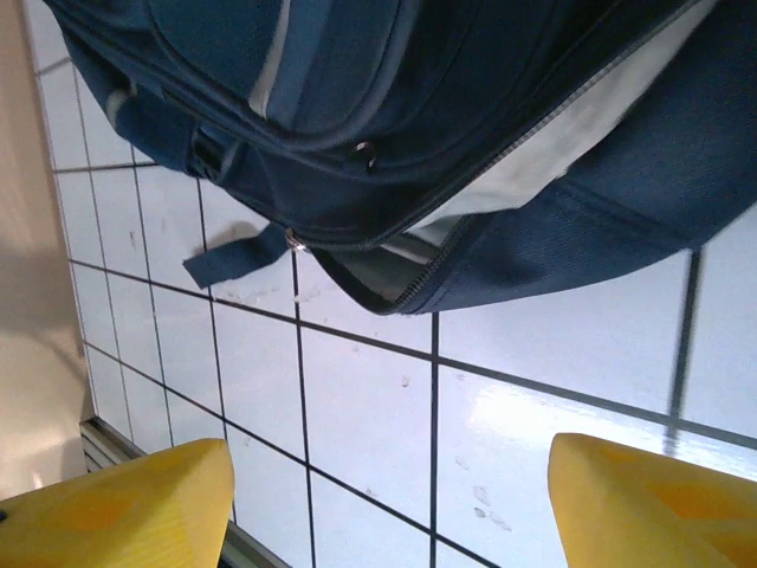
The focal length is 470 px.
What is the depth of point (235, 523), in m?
0.395
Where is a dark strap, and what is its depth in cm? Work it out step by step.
Location: (234, 259)
Edges: (231, 242), (245, 275)
Size in the image = sqrt((245 - 231)^2 + (275 - 242)^2) = 36 px
Actual size ≈ 2.2 cm
Distance = focal length * actual size / size in the image = 470 * 2.2 / 36 = 28.7 cm
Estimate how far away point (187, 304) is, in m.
0.375
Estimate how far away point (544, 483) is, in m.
0.199
